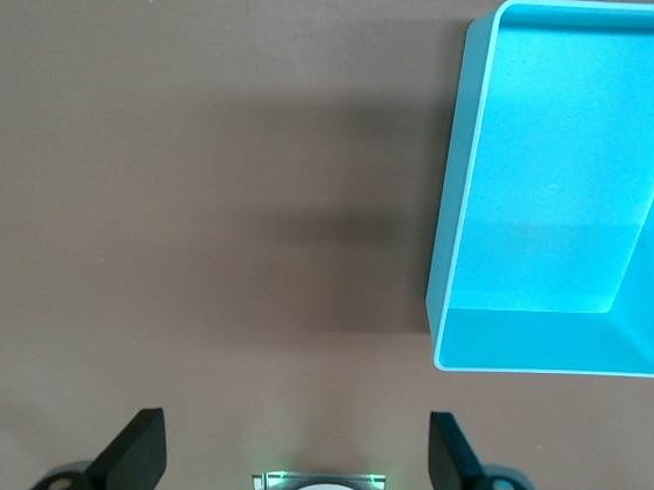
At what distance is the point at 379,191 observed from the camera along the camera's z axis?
18.36 inches

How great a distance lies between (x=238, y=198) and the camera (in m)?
0.471

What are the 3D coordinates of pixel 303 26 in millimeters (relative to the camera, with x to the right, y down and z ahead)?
(-21, -194, 403)

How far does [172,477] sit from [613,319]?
0.638 m

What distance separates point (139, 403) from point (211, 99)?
1.352 feet

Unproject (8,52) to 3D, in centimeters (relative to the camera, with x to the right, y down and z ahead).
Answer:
(-29.0, -17.5, 41.4)

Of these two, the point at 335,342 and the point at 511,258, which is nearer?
the point at 511,258

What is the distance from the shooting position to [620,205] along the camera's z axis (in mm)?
468

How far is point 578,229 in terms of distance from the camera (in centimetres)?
48.1

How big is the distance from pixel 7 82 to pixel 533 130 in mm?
503

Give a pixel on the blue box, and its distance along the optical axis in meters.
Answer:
(449, 212), 0.422 meters

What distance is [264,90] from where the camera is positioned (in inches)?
16.77

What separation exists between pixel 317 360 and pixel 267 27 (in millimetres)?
375

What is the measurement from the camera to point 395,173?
0.458m

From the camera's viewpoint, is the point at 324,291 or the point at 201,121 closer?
the point at 201,121

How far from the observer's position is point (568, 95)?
1.389 feet

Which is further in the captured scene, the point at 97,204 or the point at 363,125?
the point at 97,204

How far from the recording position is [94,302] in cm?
52.5
